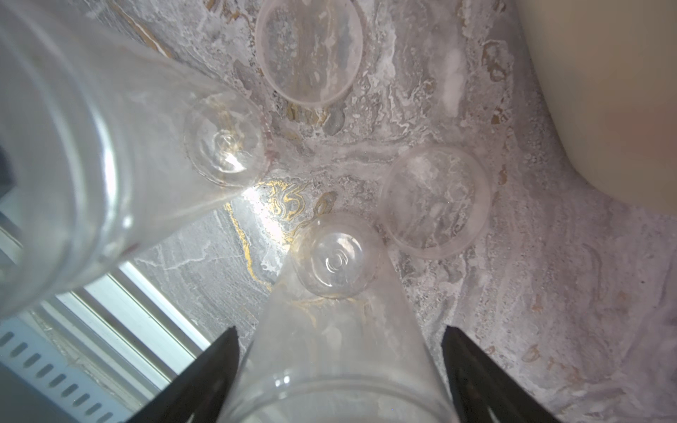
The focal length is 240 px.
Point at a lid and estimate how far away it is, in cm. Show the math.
Position in the image: (435, 194)
Endpoints: (422, 257), (446, 146)
Span in pixels = sqrt((446 - 422)**2 + (257 - 146)**2) = 114 px
Real span ~ 6.9 cm
Distance from the camera = focal length * real span / span in pixels = 240 * 6.9 / 114 = 14.5 cm
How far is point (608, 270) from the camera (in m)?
0.168
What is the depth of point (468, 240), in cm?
16.0
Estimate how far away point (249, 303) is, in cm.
16.8
